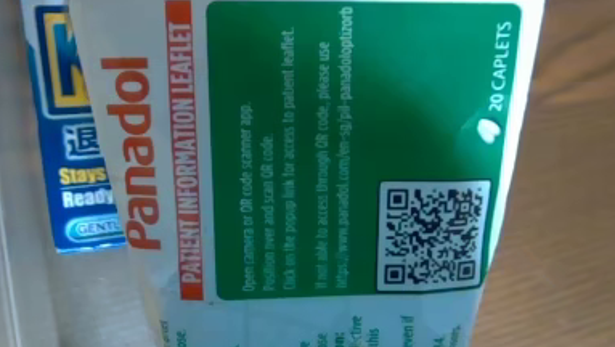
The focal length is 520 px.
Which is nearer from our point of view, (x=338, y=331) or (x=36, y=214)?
(x=338, y=331)

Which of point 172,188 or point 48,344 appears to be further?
point 48,344

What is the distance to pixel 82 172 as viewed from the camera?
188mm

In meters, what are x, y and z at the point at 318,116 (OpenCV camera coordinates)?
(0.001, -0.007, 0.063)

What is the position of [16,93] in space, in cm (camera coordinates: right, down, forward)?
(-11.9, -3.2, 21.5)

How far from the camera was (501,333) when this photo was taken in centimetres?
28.3

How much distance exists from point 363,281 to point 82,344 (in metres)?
0.184

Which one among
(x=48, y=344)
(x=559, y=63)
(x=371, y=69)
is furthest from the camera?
(x=559, y=63)

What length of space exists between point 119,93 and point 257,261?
2.6 cm

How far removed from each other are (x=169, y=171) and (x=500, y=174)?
4.1 centimetres

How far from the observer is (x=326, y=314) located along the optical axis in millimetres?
68

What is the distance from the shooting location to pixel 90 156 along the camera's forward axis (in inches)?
7.46

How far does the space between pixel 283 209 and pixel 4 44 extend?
202 mm

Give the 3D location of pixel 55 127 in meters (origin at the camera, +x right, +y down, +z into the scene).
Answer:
(-0.090, -0.016, 0.187)

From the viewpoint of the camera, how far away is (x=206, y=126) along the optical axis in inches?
2.45

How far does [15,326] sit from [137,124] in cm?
18.4

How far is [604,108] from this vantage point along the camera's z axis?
32.8 cm

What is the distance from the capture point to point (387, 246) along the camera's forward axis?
0.066 metres

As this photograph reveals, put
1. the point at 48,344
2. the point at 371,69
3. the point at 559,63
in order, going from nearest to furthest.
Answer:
the point at 371,69, the point at 48,344, the point at 559,63

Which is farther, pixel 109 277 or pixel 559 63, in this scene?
pixel 559 63

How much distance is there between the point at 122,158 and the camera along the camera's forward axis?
63 millimetres

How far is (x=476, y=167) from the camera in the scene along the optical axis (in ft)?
0.213

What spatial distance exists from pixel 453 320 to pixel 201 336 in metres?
0.034
